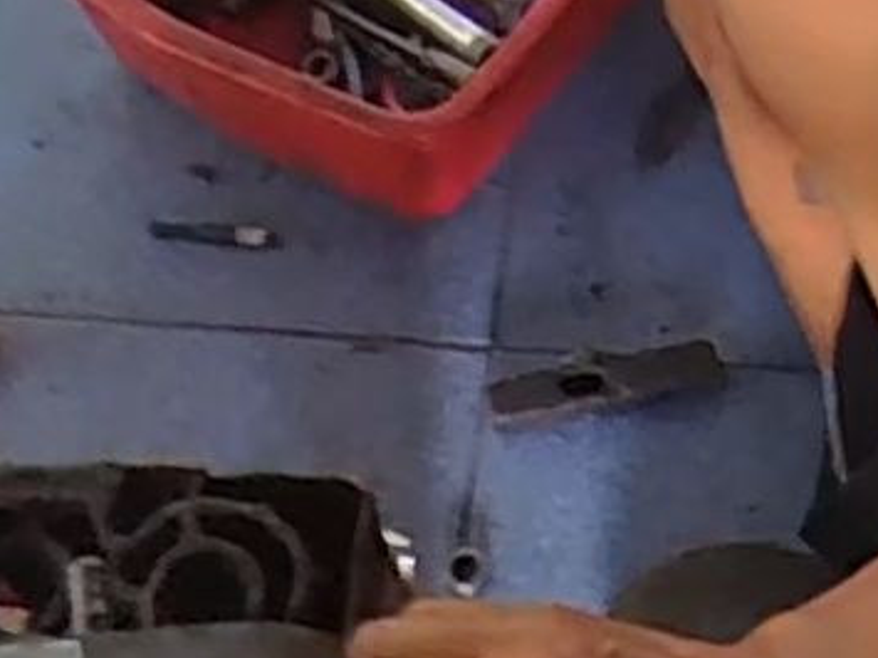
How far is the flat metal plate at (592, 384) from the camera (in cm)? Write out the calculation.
Opposite edges: (486, 402), (724, 361)
Real size ≈ 13.9 cm
Apparent size = √((724 − 486)² + (402 − 361)²) = 242 px
Focal length ≈ 1440 px
Distance = focal length × real size ÷ apparent size = 1440 × 13.9 ÷ 242 = 82.7 cm
